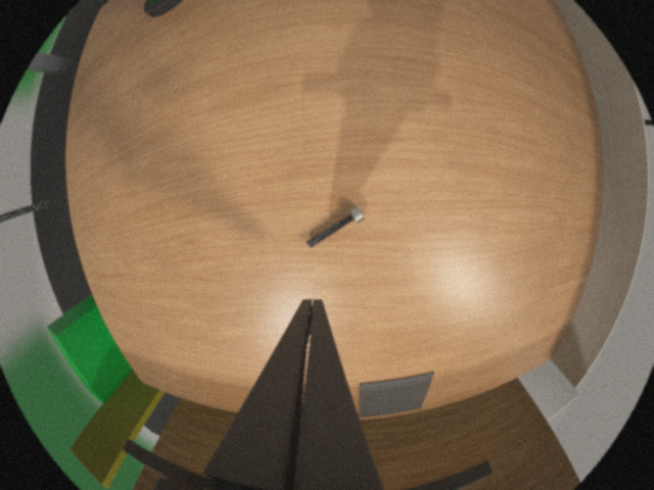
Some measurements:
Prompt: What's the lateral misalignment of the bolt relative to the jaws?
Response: 1.8cm right

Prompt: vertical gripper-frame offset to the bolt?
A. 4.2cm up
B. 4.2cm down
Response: A.

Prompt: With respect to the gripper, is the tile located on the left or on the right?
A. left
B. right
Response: B.

